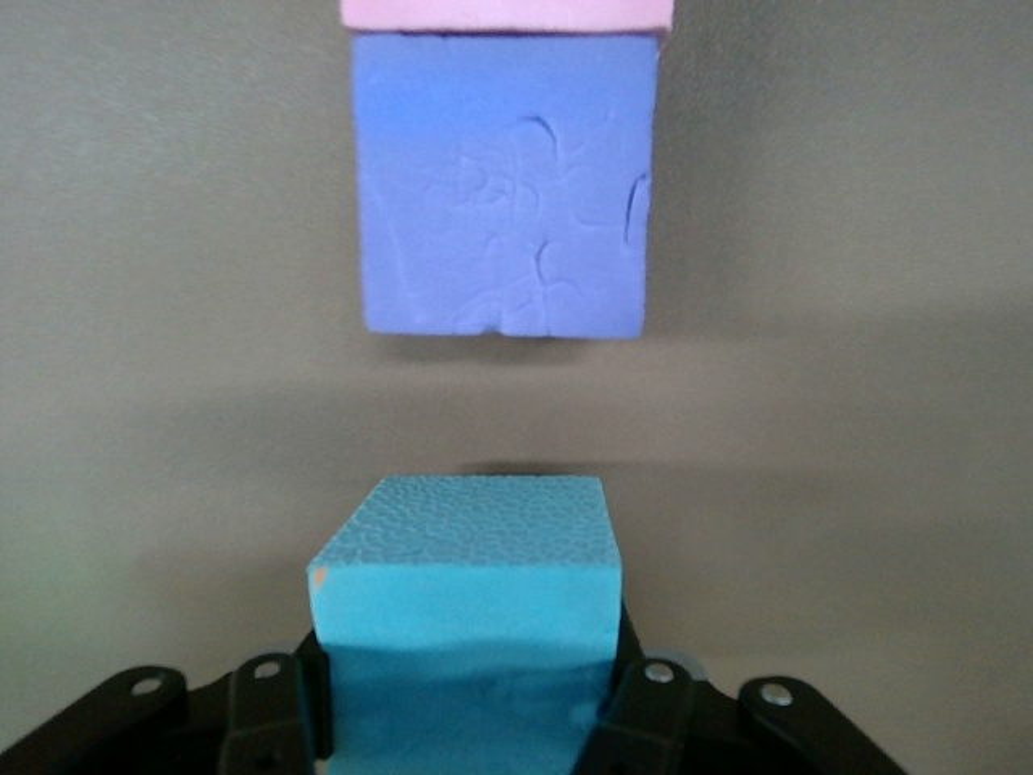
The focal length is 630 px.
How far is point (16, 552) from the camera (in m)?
0.227
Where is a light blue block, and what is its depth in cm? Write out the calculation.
Location: (464, 593)
Edge pixels: (315, 625), (618, 625)
Apparent size = 618 − 315 = 303 px
True size ≈ 5.7 cm
Distance = focal length × true size / apparent size = 630 × 5.7 / 303 = 11.9 cm
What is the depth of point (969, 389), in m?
0.181
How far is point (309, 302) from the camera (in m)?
0.193
